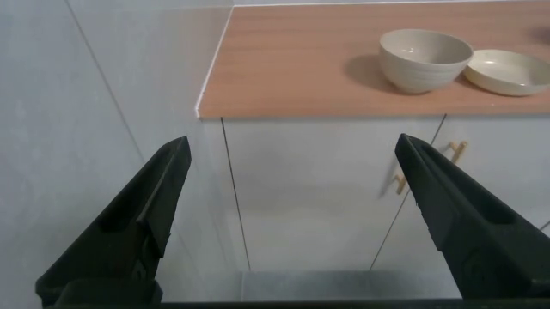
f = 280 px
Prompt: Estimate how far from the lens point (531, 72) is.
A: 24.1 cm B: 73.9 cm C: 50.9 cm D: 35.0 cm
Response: C

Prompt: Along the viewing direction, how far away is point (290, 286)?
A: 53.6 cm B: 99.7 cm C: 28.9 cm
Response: B

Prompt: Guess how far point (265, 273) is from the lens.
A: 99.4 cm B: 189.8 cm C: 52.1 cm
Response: A

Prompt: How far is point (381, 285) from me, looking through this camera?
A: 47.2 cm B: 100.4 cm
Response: B

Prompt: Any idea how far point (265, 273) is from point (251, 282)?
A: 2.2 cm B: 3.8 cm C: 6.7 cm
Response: C

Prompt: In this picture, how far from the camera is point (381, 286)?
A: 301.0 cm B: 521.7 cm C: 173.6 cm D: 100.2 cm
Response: D

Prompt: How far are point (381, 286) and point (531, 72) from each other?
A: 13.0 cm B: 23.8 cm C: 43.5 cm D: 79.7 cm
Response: D

